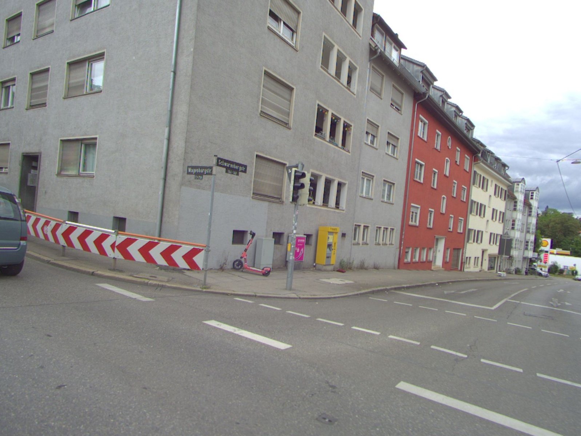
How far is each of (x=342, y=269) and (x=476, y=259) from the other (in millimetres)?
29982

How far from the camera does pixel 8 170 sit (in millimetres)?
15897

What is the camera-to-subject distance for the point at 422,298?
12162mm

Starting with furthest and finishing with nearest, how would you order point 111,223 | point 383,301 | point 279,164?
point 279,164 → point 111,223 → point 383,301

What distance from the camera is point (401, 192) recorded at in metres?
22.7

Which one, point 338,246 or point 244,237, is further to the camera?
point 338,246

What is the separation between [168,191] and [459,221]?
3190 cm

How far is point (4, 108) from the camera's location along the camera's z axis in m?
16.8

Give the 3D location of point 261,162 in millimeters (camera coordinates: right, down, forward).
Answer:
(-979, -1794, 12260)

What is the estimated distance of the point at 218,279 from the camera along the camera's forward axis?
369 inches

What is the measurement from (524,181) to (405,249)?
39432 mm

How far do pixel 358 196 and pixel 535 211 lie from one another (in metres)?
54.4

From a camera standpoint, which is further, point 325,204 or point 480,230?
point 480,230

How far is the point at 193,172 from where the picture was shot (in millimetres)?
8683

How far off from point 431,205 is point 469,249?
14236 millimetres

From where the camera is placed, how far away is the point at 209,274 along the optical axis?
10022mm

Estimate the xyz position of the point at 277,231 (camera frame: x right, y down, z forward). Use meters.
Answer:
(-0.47, 0.49, 13.05)

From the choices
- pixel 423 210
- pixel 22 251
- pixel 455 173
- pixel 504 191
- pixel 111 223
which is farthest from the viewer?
pixel 504 191

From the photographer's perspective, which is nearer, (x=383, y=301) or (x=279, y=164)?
(x=383, y=301)

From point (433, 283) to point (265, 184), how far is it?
1062 centimetres

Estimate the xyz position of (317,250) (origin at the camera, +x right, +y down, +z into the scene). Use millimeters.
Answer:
(1170, 1311, 15132)

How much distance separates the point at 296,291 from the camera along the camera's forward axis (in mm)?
9589

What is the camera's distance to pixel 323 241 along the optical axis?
49.3ft
